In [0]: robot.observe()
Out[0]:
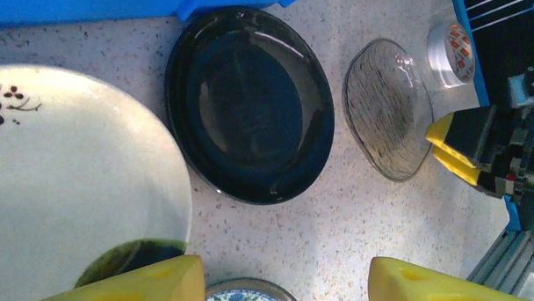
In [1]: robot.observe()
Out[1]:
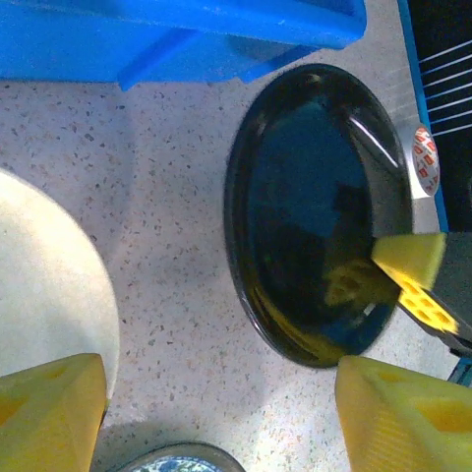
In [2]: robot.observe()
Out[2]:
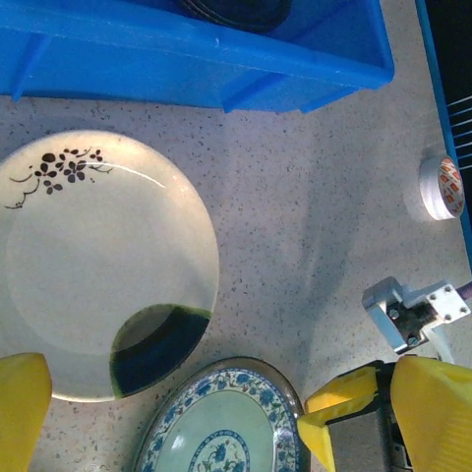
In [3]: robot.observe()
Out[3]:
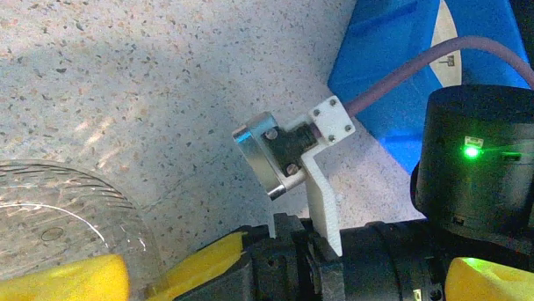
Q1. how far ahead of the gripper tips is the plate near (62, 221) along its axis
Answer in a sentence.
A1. The plate near (62, 221) is 6.3cm ahead.

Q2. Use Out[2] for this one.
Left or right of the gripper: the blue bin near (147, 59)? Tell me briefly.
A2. left

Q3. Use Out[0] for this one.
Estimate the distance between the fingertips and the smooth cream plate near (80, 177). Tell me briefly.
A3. 15.4cm, roughly.

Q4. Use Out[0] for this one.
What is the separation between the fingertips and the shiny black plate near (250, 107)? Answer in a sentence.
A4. I'd put it at 18.8cm.

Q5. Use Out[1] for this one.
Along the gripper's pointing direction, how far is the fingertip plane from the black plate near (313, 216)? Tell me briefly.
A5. About 12.6cm along the axis.

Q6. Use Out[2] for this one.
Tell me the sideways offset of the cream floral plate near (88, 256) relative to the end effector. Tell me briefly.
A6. Best guess: 7.8cm left.

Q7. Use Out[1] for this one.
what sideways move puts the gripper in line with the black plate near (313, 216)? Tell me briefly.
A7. Probably 5.1cm right.

